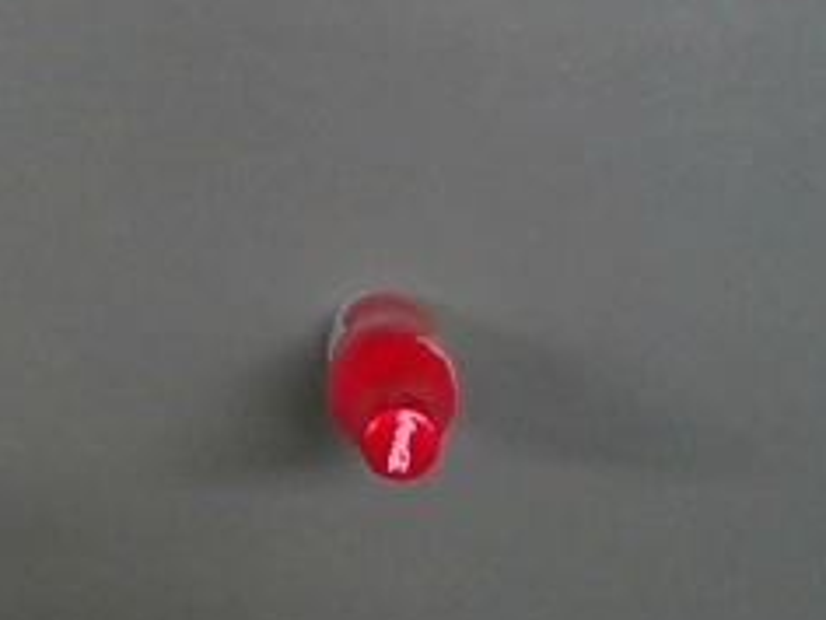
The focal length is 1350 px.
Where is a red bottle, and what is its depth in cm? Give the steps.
Position in the image: (393, 387)
Endpoints: (334, 411), (445, 360)
Size in pixels = sqrt((445 - 334)**2 + (411 - 360)**2) = 122 px
Physical size ~ 4.8 cm
Distance from the camera = focal length * physical size / size in pixels = 1350 * 4.8 / 122 = 53.1 cm
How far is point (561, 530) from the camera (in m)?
0.66
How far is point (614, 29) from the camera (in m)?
0.63
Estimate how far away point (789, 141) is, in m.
0.63
